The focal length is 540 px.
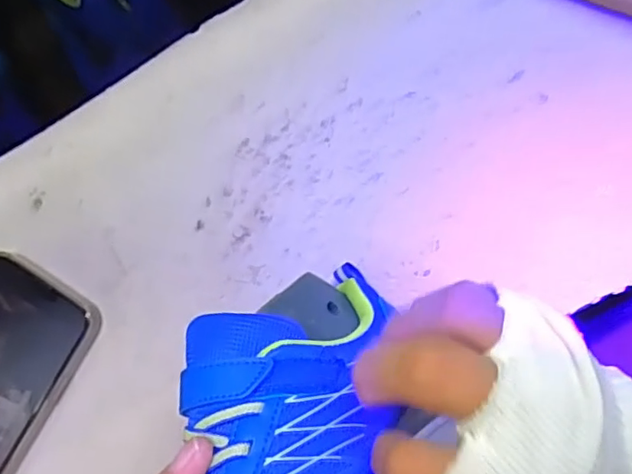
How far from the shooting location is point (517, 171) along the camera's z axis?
11.87 inches

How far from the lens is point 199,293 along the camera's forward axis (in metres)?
0.343

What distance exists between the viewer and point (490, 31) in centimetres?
31.5

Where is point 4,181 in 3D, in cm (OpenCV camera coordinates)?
(-18.9, -3.1, 38.1)

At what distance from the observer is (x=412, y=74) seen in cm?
32.7

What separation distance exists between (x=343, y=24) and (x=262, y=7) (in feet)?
0.168

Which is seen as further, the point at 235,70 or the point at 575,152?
the point at 235,70

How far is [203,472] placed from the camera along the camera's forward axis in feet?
0.651

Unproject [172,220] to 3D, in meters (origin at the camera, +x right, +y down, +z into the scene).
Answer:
(-0.084, -0.008, 0.354)

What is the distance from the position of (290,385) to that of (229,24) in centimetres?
23.9

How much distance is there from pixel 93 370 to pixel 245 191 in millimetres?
148

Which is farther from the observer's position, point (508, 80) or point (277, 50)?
point (277, 50)

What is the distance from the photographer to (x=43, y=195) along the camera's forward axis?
14.92 inches

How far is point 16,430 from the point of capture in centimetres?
35.3

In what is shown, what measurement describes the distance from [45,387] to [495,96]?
319 mm

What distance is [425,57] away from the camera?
32.6 cm

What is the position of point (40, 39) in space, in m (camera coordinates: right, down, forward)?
(-0.204, -0.146, 0.481)

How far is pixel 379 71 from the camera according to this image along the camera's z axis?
0.332 metres

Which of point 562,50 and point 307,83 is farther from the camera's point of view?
point 307,83

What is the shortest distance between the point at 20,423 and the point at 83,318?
78 mm

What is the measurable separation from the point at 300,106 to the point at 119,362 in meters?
0.194
